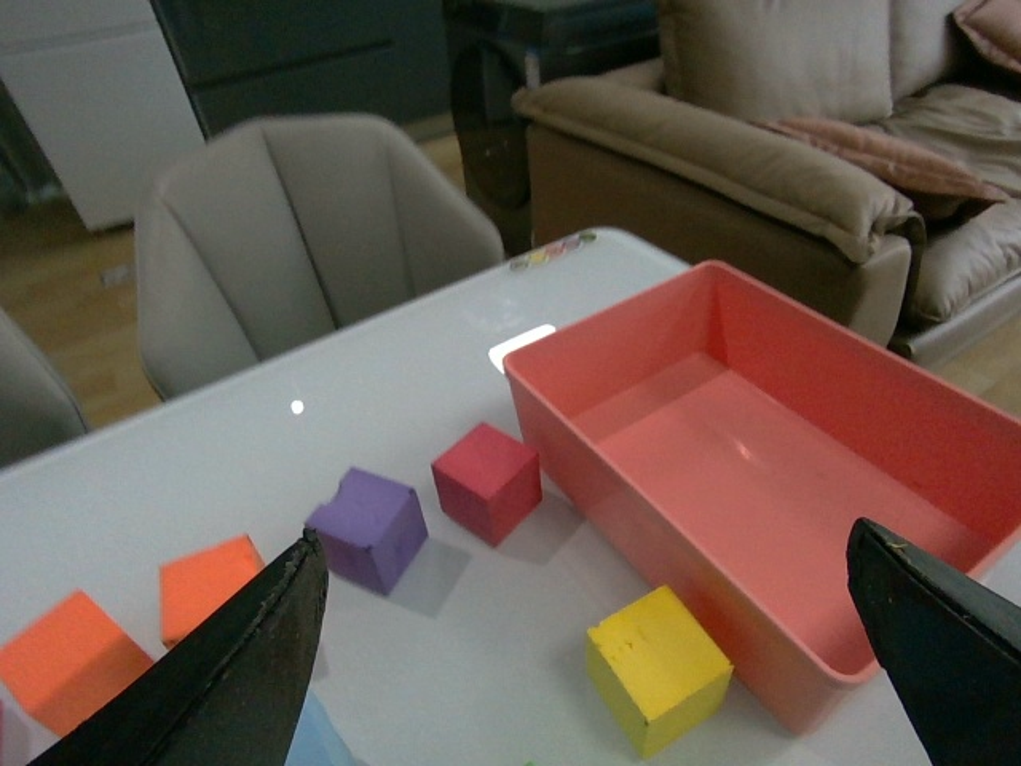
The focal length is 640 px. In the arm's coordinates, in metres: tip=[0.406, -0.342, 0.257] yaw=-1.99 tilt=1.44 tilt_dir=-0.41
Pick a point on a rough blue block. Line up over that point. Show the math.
Rough blue block: pixel (370, 527)
Spot straight below the gripper: below the image
Gap right in the image: about -0.115 m
Gap up in the image: about 0.229 m
Image right, in the arm's axes = (cos(yaw), sin(yaw)) = (cos(-1.99), sin(-1.99)) = (-0.407, -0.913)
Image up, in the arm's axes = (-sin(yaw), cos(yaw)) = (0.913, -0.407)
Move = gap right * image right + gap up * image up = -0.115 * (-0.407, -0.913) + 0.229 * (0.913, -0.407) = (0.256, 0.012) m
New position = tip + move = (0.406, -0.342) + (0.256, 0.012) = (0.662, -0.330) m
Length of the move = sqrt(0.256^2 + 0.012^2) = 0.256 m
Lined up before the move (within 0.02 m)? 0.256 >= 0.02, so no
